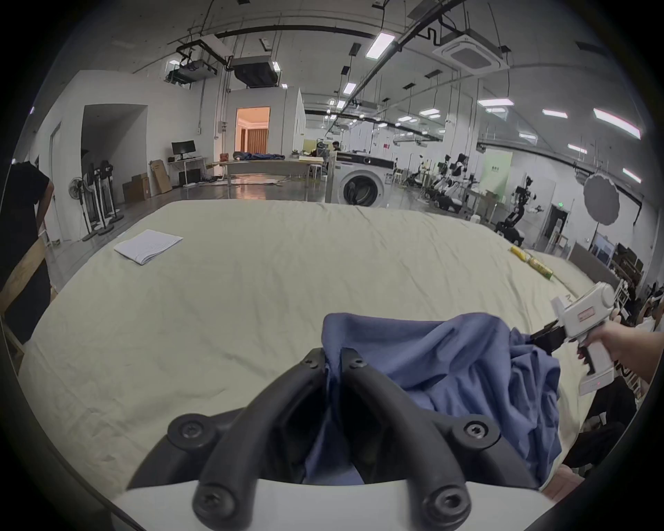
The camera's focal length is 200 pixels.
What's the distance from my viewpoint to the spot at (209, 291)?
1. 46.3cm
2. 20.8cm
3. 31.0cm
3. 31.0cm
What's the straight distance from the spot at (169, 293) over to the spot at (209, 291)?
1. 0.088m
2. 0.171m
1. 0.088m
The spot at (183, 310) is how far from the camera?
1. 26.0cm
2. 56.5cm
1. 26.0cm
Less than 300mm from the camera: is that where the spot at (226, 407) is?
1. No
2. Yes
2. Yes
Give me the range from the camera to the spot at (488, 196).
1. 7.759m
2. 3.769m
2. 3.769m
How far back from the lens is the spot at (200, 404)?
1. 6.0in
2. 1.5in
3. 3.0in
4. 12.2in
1. 6.0in
